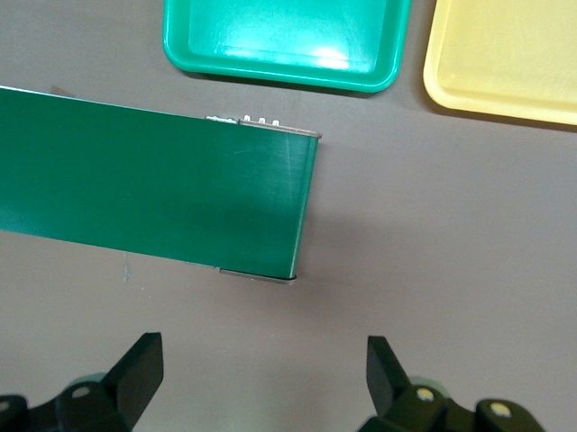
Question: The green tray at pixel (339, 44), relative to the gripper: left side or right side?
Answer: Right.

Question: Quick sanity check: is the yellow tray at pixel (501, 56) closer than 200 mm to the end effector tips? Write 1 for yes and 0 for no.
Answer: 0

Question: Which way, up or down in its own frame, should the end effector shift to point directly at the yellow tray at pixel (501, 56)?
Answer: Up.

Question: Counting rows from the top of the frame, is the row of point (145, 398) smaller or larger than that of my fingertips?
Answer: Larger.

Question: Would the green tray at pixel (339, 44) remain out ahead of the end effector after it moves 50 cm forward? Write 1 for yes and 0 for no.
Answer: 0

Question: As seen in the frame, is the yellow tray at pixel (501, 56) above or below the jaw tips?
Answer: Above.

